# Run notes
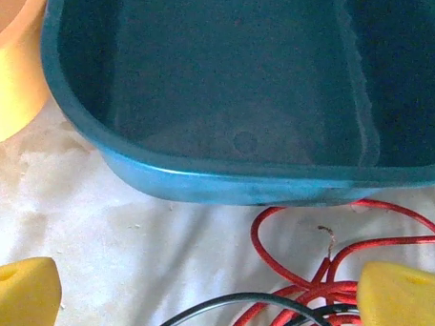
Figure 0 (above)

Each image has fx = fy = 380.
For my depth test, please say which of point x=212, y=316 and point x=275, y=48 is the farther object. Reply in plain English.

Point x=275, y=48.

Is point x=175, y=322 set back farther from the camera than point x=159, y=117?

No

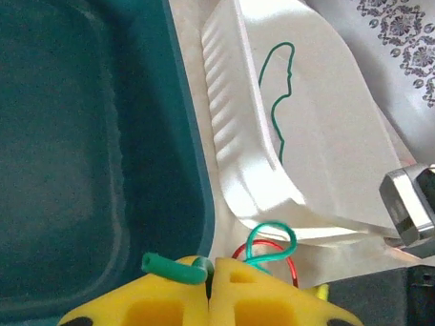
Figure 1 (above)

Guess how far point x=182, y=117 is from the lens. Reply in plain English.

Roughly 19.3 cm.

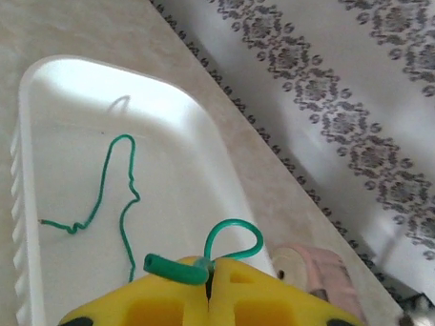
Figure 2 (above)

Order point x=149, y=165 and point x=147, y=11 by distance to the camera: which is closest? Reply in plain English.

Point x=149, y=165 is nearer.

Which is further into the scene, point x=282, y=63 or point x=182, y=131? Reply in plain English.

Point x=282, y=63 is deeper.

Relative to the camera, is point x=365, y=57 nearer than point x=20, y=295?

No

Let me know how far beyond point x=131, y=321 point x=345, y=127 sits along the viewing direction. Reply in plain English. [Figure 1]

The gap is 29.6 cm.

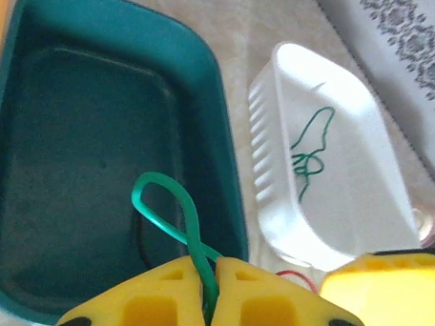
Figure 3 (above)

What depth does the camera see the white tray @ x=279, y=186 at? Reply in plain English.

Approximately 32.0 cm.

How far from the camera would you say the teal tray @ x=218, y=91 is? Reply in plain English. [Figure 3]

About 31.0 cm from the camera.

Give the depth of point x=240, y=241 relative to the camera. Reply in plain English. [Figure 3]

The camera is 25.4 cm from point x=240, y=241.

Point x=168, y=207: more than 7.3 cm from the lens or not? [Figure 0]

Yes

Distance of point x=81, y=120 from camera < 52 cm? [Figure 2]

Yes

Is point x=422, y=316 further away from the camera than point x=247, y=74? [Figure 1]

No

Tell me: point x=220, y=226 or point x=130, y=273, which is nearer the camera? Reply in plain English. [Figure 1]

It's point x=130, y=273.

